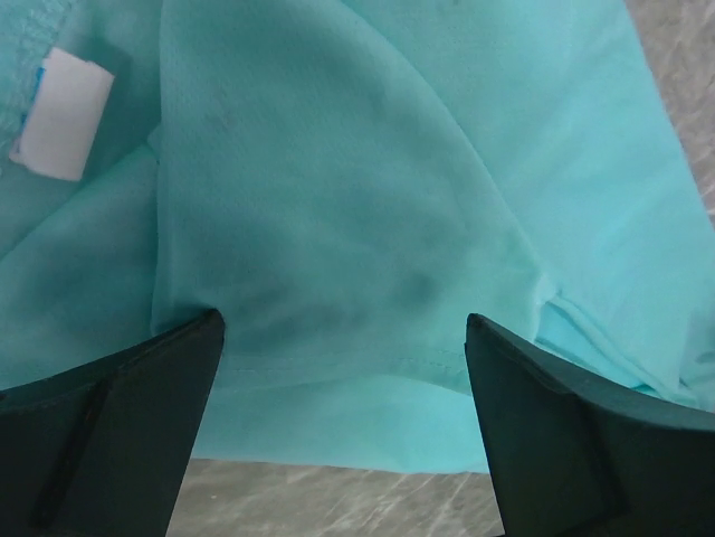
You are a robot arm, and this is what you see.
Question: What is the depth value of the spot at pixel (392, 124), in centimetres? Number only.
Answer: 14.2

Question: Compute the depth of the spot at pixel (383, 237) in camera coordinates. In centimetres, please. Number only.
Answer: 16.3

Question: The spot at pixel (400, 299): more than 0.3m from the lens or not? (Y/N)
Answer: N.

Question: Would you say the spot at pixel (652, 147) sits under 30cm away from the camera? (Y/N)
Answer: Y.

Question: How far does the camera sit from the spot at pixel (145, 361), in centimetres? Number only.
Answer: 9.9

